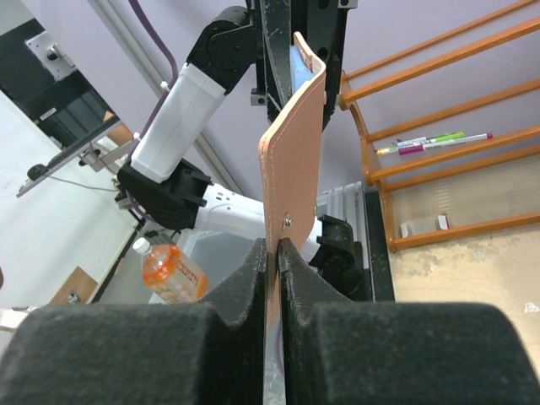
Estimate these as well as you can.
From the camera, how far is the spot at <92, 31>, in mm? About 809 millimeters.
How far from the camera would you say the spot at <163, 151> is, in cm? Its depth is about 43 centimeters.
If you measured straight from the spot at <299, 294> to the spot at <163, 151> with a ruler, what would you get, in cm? Best guess: 40 centimeters.
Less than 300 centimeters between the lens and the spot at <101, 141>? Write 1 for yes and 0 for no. 1
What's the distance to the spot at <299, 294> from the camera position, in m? Depth: 0.08 meters.
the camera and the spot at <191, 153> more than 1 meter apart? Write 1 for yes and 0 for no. 0
